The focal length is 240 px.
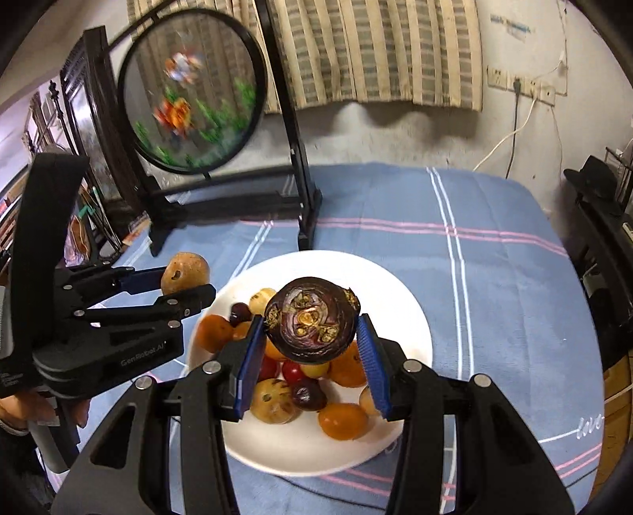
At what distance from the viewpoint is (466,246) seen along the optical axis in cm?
29.1

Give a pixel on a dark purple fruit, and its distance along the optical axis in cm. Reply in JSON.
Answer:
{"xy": [313, 327], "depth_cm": 10.5}

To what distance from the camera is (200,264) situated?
17.7 cm

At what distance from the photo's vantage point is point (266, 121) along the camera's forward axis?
90.9 centimetres

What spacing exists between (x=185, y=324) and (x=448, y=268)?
0.362m

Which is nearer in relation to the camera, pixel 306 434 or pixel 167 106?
pixel 306 434

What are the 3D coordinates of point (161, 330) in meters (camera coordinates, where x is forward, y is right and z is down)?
(0.098, -0.074, 0.035)

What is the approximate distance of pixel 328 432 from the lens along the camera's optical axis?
167 mm

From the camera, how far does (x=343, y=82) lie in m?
0.720

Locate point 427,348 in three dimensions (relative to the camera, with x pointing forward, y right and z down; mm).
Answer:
(198, 106, 84)

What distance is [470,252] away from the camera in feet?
0.927

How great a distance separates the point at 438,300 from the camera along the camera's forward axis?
25.3 centimetres

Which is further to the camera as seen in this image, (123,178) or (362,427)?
(123,178)

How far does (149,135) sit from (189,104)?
0.112 metres

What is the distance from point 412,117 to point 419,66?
0.269 m

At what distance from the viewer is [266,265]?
313 millimetres

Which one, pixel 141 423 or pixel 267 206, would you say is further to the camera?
pixel 267 206

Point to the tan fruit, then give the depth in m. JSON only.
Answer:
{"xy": [185, 273], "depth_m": 0.168}

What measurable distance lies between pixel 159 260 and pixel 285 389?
0.386 metres
